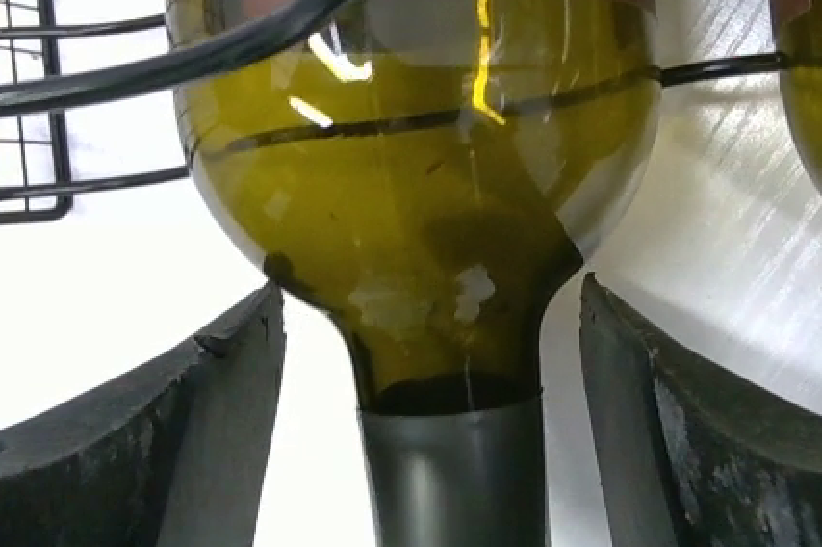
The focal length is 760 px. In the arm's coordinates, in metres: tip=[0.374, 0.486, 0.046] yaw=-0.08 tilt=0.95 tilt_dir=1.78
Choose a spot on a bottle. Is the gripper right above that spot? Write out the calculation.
Bottle: pixel (424, 164)
Where the gripper would land: (430, 306)
Error right in the image ≈ 0.024 m
Error up in the image ≈ 0.023 m
Image right, in the arm's axes = (cos(yaw), sin(yaw)) = (cos(-0.08), sin(-0.08)) = (0.997, -0.080)
Image up, in the arm's axes = (-sin(yaw), cos(yaw)) = (0.080, 0.997)
Move = error right * image right + error up * image up = 0.024 * (0.997, -0.080) + 0.023 * (0.080, 0.997) = (0.026, 0.021) m
Target = tip + move = (0.374, 0.486) + (0.026, 0.021) = (0.400, 0.507) m
Length of the move = sqrt(0.026^2 + 0.021^2) = 0.033 m
Lined up (within 0.02 m)? 0.033 >= 0.02, so no
